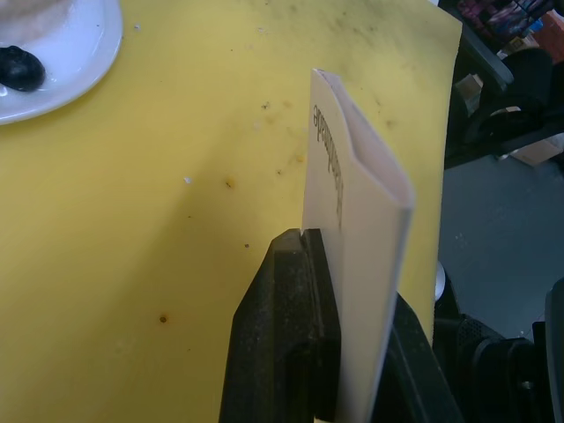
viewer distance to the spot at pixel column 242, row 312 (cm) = 6.6
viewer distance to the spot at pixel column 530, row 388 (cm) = 22.9
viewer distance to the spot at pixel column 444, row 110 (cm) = 27.3
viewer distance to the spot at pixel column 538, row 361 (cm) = 23.8
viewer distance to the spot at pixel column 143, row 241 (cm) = 11.8
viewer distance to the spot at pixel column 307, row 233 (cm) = 7.8
